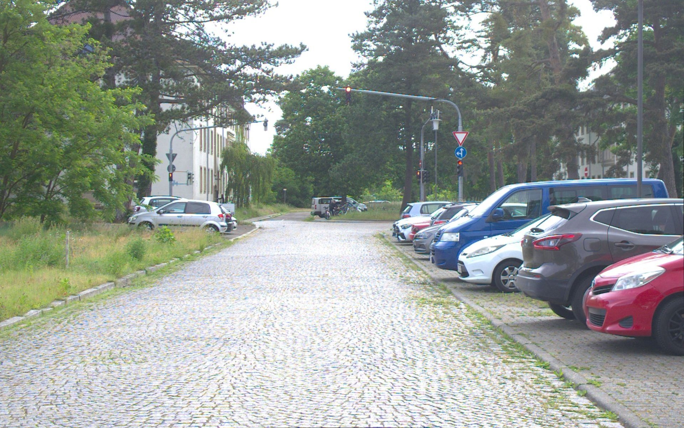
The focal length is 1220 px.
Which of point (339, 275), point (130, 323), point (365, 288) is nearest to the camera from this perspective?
point (130, 323)

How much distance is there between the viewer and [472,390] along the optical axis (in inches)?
396

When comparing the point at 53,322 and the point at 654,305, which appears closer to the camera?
the point at 654,305

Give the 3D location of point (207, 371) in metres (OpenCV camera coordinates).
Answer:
(-1.18, 1.44, 10.96)

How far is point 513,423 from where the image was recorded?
28.1 ft

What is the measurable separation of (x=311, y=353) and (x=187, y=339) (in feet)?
5.80

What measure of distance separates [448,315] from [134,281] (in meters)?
8.14

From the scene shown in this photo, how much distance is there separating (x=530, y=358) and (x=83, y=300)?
8573mm

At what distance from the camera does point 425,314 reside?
1665 centimetres

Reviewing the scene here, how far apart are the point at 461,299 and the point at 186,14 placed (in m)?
44.3

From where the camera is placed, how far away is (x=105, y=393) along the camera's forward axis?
970 centimetres

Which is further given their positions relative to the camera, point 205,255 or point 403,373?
point 205,255

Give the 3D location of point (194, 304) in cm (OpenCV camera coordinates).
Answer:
(-215, 139, 1803)

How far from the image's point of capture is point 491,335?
588 inches

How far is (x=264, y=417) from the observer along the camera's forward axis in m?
8.60

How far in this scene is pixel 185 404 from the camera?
357 inches

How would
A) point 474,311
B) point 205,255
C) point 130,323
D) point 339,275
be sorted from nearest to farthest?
point 130,323 < point 474,311 < point 339,275 < point 205,255

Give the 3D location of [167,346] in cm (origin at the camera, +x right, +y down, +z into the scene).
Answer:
(-179, 142, 1272)

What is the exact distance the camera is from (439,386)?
10178mm

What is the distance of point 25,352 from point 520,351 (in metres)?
5.23

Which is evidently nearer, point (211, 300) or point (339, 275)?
point (211, 300)

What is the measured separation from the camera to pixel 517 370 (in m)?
11.6

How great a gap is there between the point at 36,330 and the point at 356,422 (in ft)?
24.5
